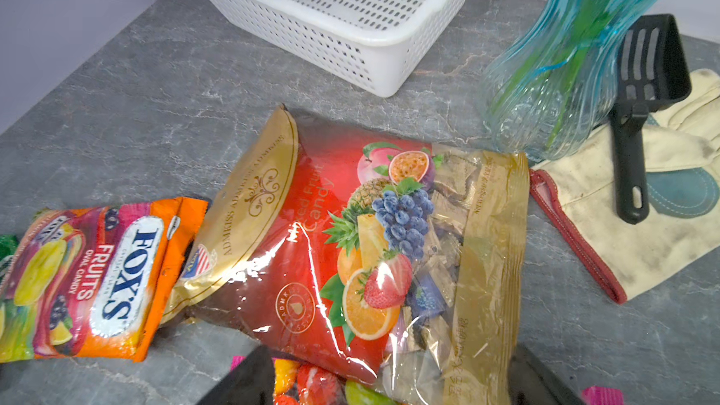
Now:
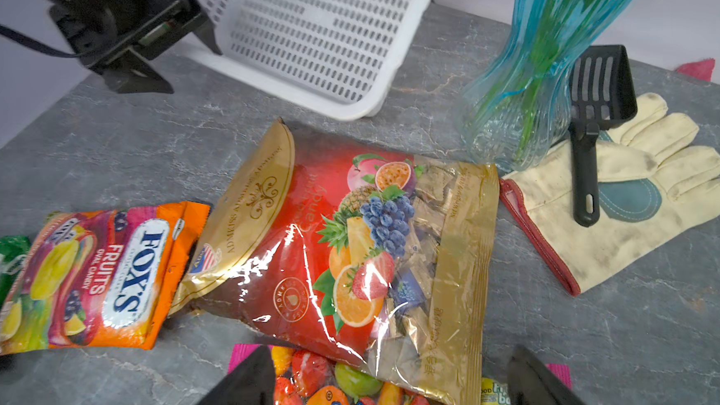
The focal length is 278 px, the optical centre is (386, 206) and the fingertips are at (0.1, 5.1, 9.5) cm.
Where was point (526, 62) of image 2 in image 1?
[570, 28]
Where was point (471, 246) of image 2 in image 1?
[499, 246]
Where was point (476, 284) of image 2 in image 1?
[506, 291]
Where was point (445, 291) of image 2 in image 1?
[470, 298]
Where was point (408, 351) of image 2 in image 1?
[428, 367]
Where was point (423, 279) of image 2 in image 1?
[444, 284]
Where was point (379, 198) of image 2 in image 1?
[393, 192]
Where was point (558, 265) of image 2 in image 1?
[599, 268]
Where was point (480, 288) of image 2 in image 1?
[511, 296]
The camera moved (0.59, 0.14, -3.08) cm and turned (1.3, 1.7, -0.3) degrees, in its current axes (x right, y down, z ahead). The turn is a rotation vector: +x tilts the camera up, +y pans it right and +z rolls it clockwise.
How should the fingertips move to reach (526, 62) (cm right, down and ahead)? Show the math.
Same point in image 1: (570, 28)
Lens distortion: small
With the camera's turn undone = (570, 28) rotated by (-1.3, -1.7, 0.3) degrees = (557, 41)
Parallax in x = 557 - 526 = 31 px
Pixels from centre = 557 - 386 = 171 px
Depth = (focal length * move right - pixels from centre * move ahead) / parallax = (278 * 0.59 - 171 * (-3.08)) / 31 = (164.02 - (-526.68)) / 31 = 690.7 / 31 = 22.3 cm
Right of the camera ≈ 11.2 cm
Down from the camera ≈ -10.8 cm
From the fingertips = (right, down, depth) - fingertips = (11.2, -10.8, 22.3) - (0.1, 5.1, 9.5) = (11.1, -15.9, 12.8) cm
Would the fingertips close on that exact spot? no
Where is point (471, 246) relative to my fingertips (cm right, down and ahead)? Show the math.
Same point in image 1: (499, 246)
Lens distortion: small
With the camera's turn undone = (499, 246) rotated by (-1.3, -1.7, 0.3) degrees = (490, 253)
Parallax in x = 490 - 471 = 19 px
Pixels from centre = 490 - 386 = 104 px
Depth = (focal length * move right - pixels from centre * move ahead) / parallax = (278 * 0.59 - 104 * (-3.08)) / 19 = (164.02 - (-320.32)) / 19 = 484.34 / 19 = 25.5 cm
Right of the camera ≈ 7.8 cm
Down from the camera ≈ 3.4 cm
From the fingertips = (right, down, depth) - fingertips = (7.8, 3.4, 25.5) - (0.1, 5.1, 9.5) = (7.7, -1.7, 16.0) cm
Would the fingertips close on that exact spot? no
